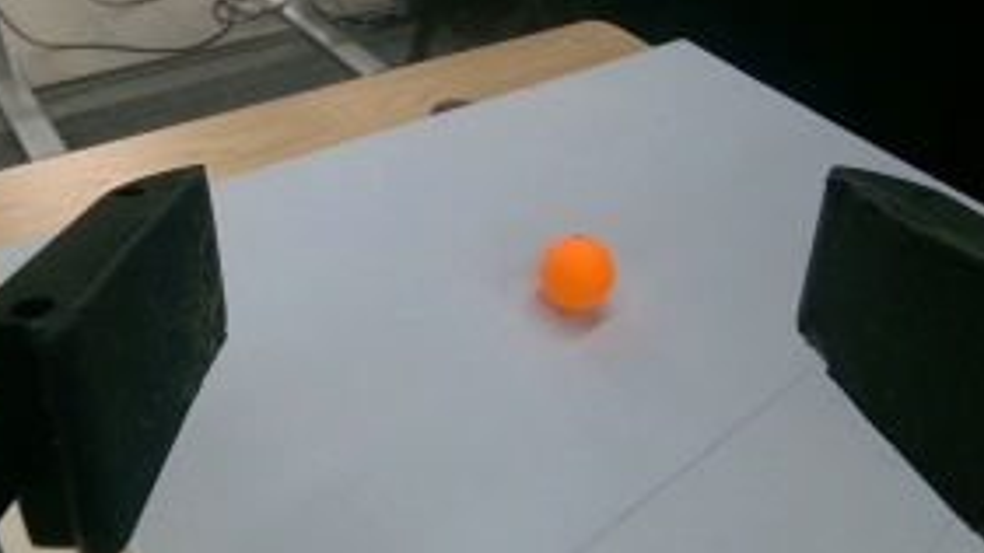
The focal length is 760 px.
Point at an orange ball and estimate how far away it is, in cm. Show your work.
Location: (576, 271)
Endpoints: (576, 236), (576, 309)
Apparent size = 309 - 236 = 73 px
Real size: about 3.9 cm
Distance from the camera = focal length * real size / apparent size = 760 * 3.9 / 73 = 40.6 cm
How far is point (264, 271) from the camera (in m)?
0.411
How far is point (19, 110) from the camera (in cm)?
159.3
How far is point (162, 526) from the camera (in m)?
0.294
